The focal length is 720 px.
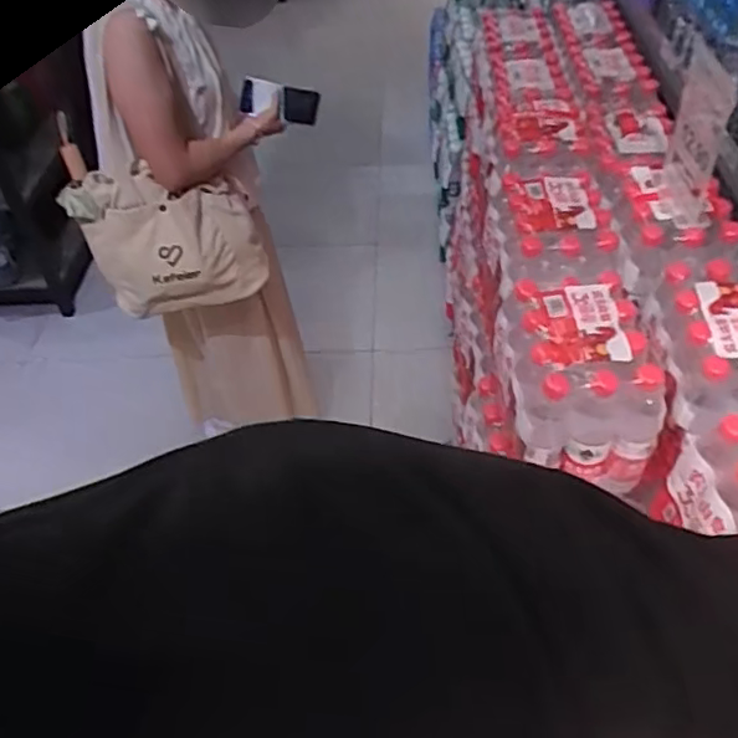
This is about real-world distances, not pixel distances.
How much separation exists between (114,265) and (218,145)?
11.15 inches

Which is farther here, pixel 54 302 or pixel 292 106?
pixel 54 302

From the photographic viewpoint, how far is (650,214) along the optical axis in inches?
42.75

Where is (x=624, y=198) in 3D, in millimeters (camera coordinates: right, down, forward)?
(419, -280, 1186)

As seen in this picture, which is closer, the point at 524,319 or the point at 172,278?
the point at 524,319

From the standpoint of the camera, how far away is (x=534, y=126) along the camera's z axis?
1.236m

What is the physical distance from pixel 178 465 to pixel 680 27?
1508mm

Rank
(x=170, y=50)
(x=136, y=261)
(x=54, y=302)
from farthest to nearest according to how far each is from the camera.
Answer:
1. (x=54, y=302)
2. (x=136, y=261)
3. (x=170, y=50)

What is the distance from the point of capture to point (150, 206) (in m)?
1.242

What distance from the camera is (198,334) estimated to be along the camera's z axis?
165.8 cm

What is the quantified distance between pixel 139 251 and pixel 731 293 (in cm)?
94.5

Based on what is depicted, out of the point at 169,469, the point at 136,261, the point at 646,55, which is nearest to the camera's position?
the point at 169,469

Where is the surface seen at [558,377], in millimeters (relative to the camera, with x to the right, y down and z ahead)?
(232, 10, 886)

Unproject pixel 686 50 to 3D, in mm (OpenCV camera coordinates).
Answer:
(609, -612, 1389)

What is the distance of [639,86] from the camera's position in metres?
1.405

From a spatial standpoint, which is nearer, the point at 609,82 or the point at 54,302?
the point at 609,82

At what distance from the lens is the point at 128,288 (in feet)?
4.355

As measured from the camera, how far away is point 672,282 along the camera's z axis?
1.032 meters

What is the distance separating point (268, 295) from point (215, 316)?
147mm

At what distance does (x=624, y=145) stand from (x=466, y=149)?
582mm

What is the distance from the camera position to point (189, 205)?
1288mm

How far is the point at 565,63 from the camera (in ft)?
5.077

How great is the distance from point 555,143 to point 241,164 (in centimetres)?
56.2
